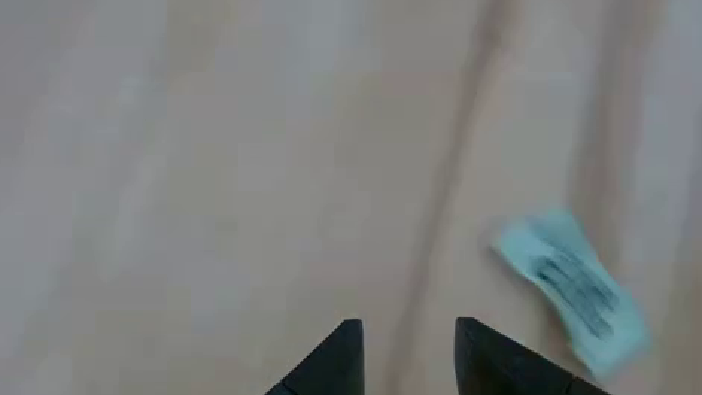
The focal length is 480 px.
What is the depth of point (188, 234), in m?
0.162
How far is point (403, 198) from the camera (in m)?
0.170
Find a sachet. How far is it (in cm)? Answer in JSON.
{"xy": [573, 291], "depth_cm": 16.8}
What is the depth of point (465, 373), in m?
0.097
